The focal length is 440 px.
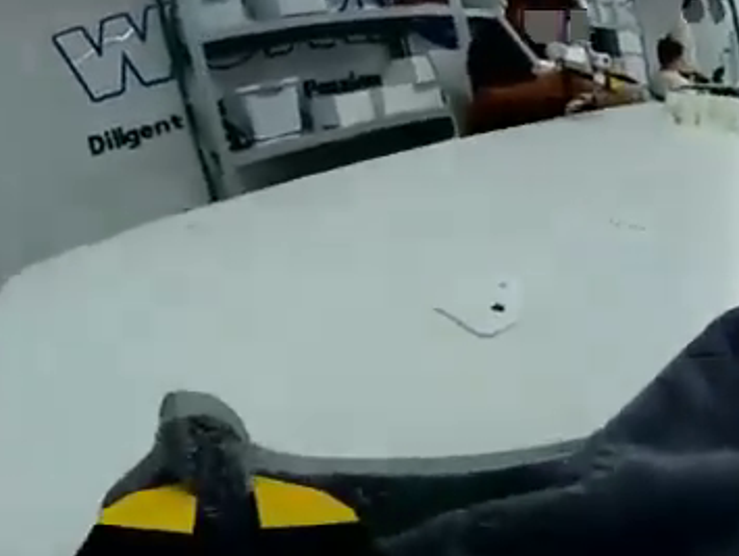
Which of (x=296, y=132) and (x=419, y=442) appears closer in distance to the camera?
(x=419, y=442)

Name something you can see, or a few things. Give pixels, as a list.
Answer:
- towel [671, 504]

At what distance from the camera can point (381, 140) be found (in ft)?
8.744

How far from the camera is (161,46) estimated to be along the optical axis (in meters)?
1.959

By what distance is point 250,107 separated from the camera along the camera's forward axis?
1907 millimetres

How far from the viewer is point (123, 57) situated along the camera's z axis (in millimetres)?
1864

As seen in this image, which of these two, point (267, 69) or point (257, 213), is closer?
point (257, 213)

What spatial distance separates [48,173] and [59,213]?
0.227m

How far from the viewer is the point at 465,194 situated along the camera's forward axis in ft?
1.885

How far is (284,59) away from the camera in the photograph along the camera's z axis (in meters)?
2.361

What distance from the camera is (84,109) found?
1823 mm

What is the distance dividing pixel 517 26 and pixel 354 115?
1042 mm

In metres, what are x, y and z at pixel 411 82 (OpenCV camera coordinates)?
(0.276, -1.036, 2.215)

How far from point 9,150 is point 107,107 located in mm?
586

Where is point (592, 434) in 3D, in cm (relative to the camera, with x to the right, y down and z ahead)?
(11.5, 7.3, 18.8)

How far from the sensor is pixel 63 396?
259mm

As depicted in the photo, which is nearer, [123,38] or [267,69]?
[123,38]

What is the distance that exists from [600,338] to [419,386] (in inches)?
5.00
